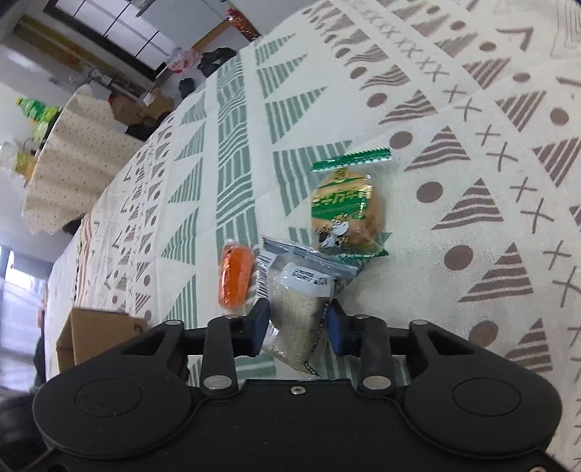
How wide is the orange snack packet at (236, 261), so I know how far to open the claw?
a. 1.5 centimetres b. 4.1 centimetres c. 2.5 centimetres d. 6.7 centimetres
c

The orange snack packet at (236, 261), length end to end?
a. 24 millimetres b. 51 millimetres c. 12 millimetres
b

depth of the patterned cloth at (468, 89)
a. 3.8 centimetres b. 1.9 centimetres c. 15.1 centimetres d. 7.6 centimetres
c

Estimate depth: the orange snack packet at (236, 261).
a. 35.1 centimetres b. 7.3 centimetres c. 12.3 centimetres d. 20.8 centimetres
d

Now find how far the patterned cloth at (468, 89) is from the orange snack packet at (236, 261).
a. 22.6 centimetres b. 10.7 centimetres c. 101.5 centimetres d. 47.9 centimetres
a

